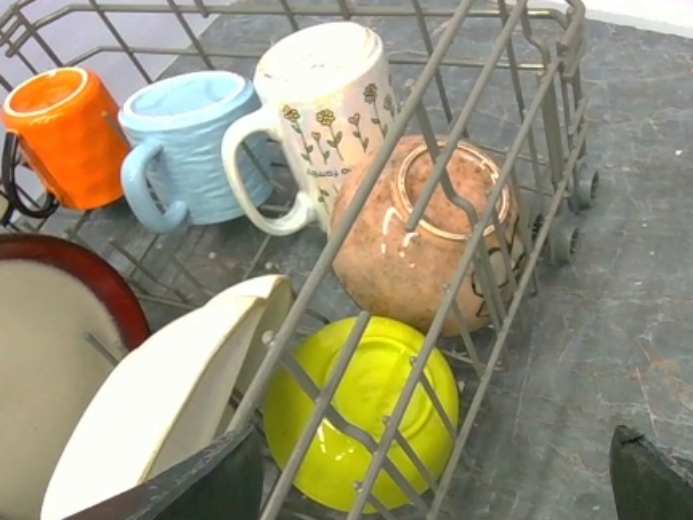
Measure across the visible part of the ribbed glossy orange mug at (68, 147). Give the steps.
Physical size ≈ 11.3 cm
Edges: (48, 70), (85, 208)
Apparent size = √((85 − 48)² + (208 − 70)²) = 143 px
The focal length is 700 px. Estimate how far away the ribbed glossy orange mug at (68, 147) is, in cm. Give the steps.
Depth = focal length × physical size ÷ apparent size = 700 × 11.3 ÷ 143 = 55.3 cm
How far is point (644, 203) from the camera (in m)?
0.513
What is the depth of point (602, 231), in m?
0.509
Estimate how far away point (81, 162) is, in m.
0.558
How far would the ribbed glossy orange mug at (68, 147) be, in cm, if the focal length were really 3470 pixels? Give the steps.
Depth = focal length × physical size ÷ apparent size = 3470 × 11.3 ÷ 143 = 274.2 cm
